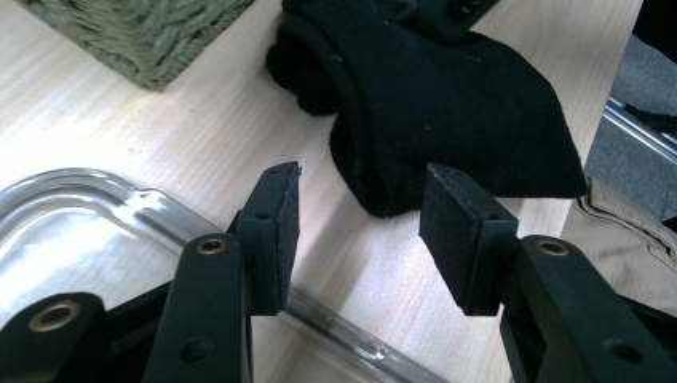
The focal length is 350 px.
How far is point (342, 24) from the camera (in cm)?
13.0
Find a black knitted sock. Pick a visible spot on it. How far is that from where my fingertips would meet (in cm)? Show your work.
Where the fingertips would meet: pixel (369, 211), depth ≈ 11.2 cm
Black knitted sock: pixel (449, 106), depth ≈ 13.1 cm
Forward = object depth − fingertip depth = 13.1 − 11.2 = 1.9 cm
Right of the fingertips ≈ 3.2 cm
Down from the fingertips ≈ -3.9 cm
Total distance = √(forward² + right² + down²) = √(1.9² + 3.2² + (-3.9)²) = 5.4 cm
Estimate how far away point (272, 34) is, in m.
0.16
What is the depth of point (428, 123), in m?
0.13
